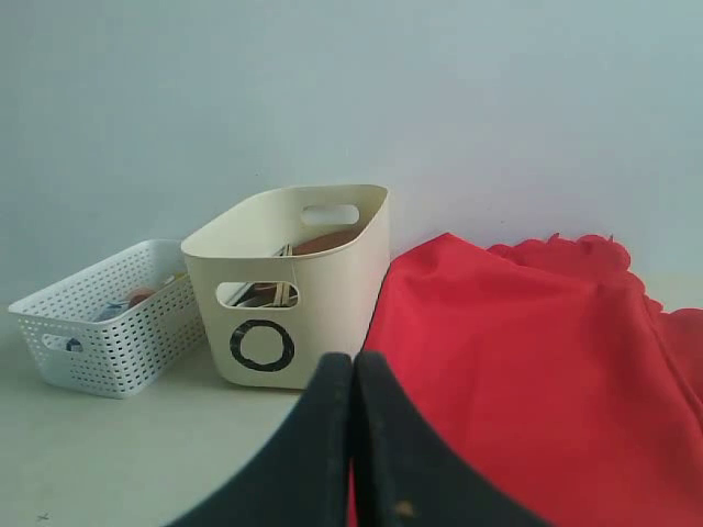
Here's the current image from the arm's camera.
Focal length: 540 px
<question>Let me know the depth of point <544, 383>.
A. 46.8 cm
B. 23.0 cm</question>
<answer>A</answer>
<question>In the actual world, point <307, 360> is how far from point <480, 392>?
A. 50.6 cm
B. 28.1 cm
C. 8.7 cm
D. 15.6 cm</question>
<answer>D</answer>
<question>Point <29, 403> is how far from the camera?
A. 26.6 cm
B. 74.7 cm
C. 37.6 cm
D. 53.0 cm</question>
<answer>D</answer>
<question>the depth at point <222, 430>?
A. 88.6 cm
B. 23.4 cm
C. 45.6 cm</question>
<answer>C</answer>
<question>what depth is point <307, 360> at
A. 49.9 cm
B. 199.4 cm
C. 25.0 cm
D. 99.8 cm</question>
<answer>A</answer>
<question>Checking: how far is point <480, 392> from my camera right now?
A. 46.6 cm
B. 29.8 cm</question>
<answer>A</answer>
